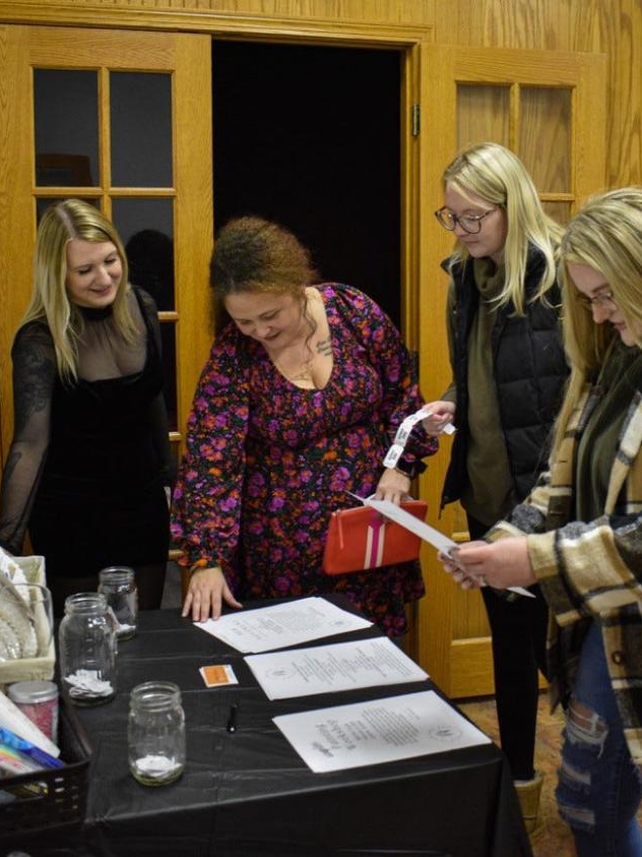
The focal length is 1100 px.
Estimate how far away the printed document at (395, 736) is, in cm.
161.4
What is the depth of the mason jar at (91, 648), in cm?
179.8
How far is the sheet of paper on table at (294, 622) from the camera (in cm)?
209.4
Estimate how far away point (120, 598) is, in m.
2.031
